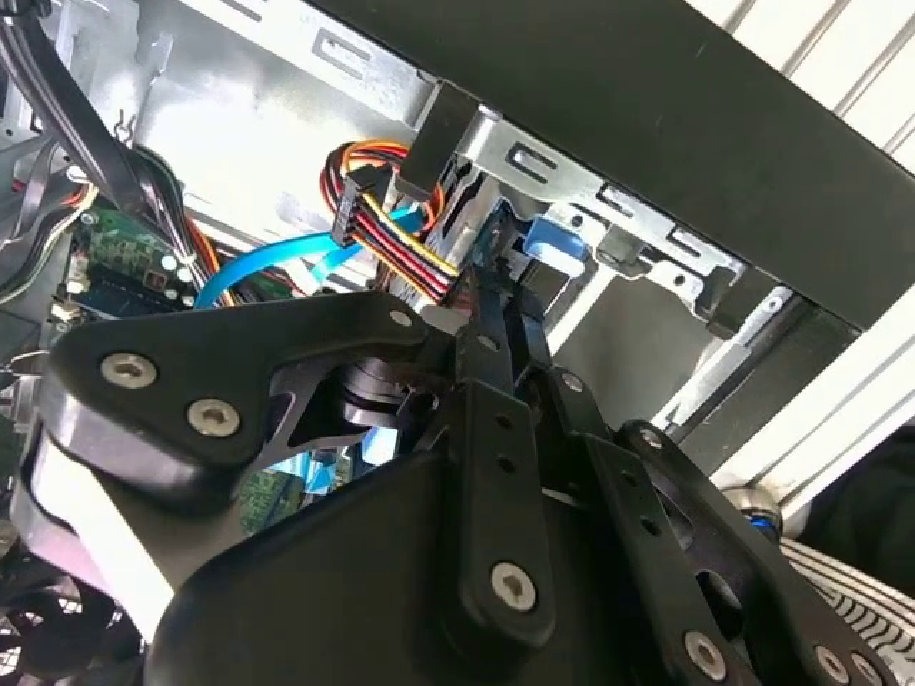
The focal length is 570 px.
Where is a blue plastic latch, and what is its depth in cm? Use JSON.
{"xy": [551, 243], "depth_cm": 14.8}
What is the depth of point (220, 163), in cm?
29.2
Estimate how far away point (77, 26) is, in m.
0.204
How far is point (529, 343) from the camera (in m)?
0.135
